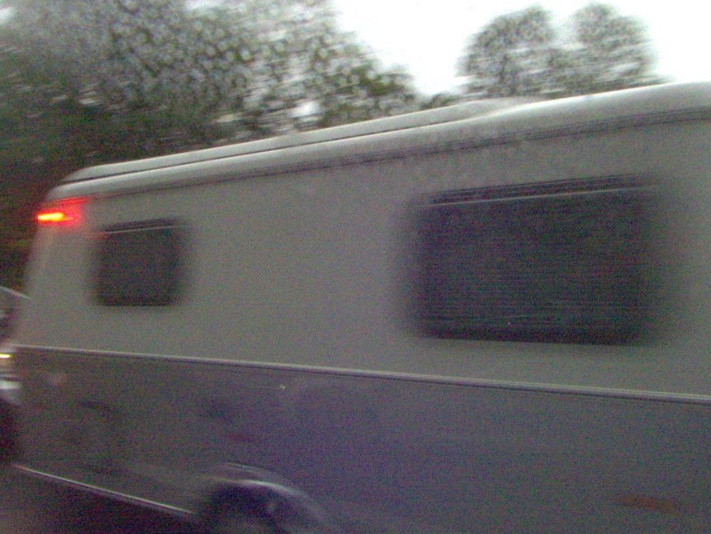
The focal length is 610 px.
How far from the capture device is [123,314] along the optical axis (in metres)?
3.17

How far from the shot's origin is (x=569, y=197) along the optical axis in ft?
6.55

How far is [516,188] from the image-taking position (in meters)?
2.13

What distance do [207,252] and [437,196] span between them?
1.21 m

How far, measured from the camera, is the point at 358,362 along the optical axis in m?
2.36

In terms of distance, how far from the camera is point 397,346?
230 centimetres

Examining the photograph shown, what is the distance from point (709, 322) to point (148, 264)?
2.49 metres

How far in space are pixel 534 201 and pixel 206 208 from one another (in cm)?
156

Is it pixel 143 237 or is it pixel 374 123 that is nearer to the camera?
pixel 374 123

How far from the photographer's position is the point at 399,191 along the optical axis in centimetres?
237

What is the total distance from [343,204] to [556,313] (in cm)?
96

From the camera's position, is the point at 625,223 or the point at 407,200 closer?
the point at 625,223

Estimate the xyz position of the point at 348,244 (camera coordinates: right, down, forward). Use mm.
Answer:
(-31, -86, 2478)

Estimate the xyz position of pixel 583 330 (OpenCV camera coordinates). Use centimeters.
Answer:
(73, 19, 194)

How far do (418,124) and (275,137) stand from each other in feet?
2.89

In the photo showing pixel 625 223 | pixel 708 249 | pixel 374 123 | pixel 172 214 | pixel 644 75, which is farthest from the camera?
pixel 172 214

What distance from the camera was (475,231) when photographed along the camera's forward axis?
7.20ft

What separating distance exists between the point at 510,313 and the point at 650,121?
724 millimetres

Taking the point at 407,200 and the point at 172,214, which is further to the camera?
the point at 172,214

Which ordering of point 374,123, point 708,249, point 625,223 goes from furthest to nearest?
point 374,123, point 625,223, point 708,249

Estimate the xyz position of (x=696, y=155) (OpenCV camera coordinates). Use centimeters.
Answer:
(103, -33, 186)

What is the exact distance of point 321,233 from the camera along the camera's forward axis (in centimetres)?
255

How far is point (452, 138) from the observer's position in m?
2.27
